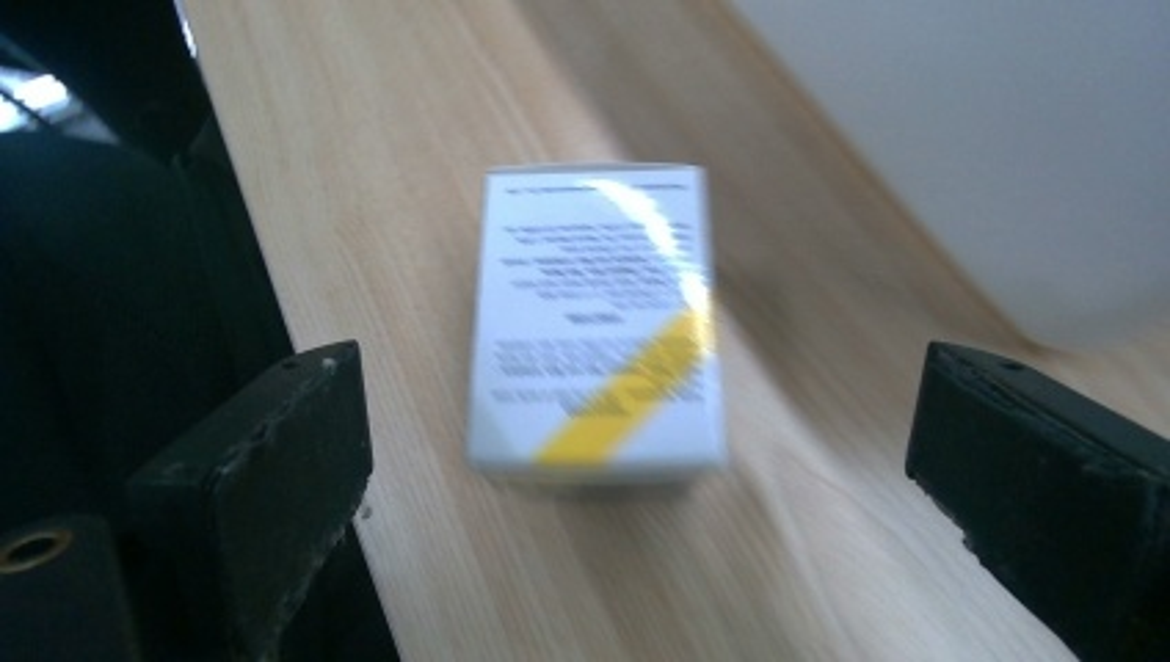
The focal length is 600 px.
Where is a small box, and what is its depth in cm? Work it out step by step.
Pixel: (594, 324)
Edge pixels: (473, 324), (710, 324)
Apparent size = 710 - 473 = 237 px
True size: about 4.5 cm
Distance = focal length * true size / apparent size = 600 * 4.5 / 237 = 11.4 cm
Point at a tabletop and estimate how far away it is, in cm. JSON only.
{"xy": [401, 177], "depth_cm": 18.3}
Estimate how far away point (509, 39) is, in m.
0.198
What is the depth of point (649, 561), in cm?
14.0
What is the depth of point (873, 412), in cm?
14.8
